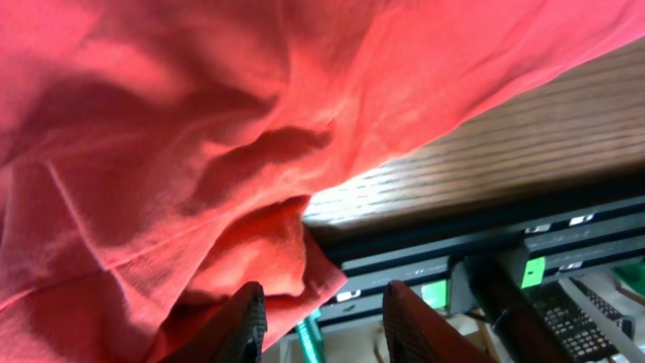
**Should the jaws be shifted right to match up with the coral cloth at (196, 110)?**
no

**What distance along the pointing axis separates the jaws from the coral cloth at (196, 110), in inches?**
Estimated 2.6 inches.

